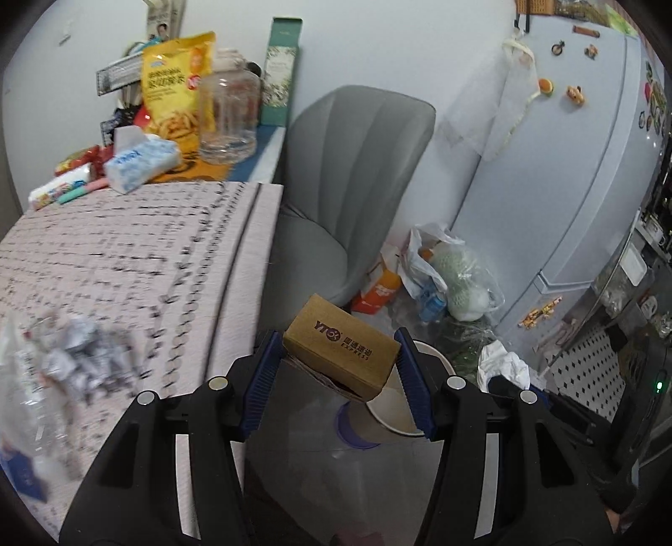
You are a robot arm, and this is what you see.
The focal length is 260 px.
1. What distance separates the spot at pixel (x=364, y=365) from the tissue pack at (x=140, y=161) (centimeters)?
47.5 cm
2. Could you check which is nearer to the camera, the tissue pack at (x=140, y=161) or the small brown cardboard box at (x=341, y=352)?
The small brown cardboard box
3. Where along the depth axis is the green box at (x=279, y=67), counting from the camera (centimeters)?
55.3 cm
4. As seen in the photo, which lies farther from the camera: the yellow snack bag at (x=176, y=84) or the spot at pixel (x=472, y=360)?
The spot at pixel (x=472, y=360)
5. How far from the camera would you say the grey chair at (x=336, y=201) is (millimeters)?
762 mm
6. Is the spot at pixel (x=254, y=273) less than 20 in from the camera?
Yes
